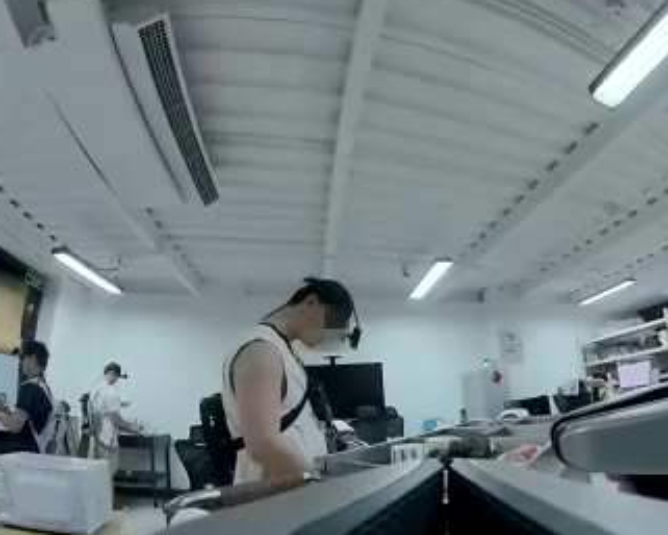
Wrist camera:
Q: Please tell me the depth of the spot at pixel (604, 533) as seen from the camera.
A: 3.4 centimetres.
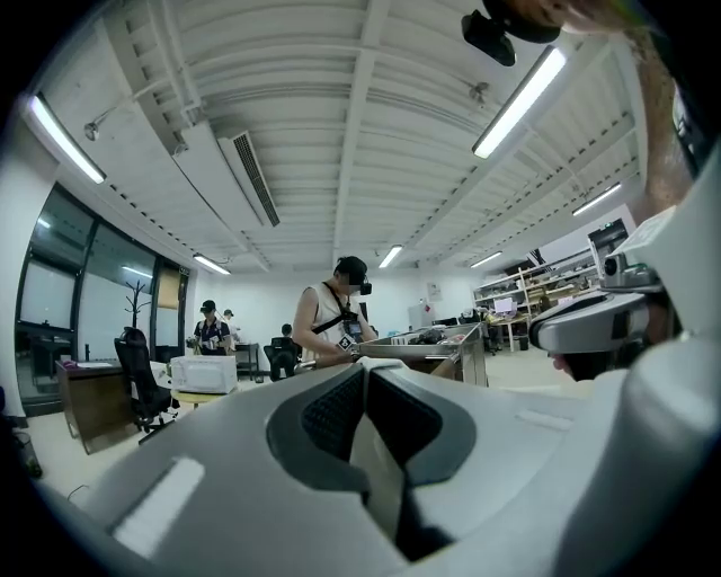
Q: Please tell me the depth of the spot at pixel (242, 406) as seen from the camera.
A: 5.1 centimetres.
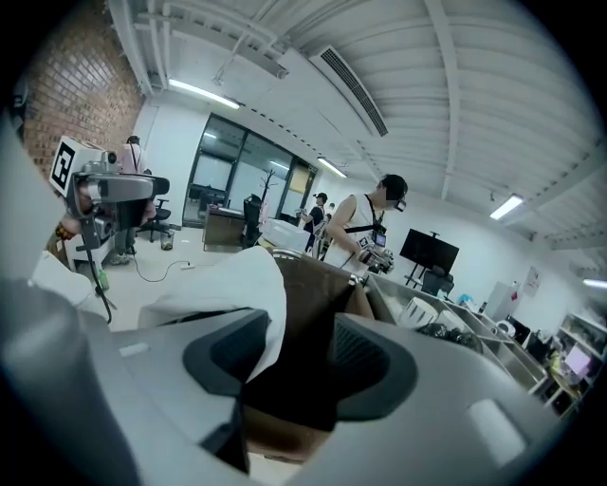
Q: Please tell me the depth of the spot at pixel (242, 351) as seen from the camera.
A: 7.1 centimetres.
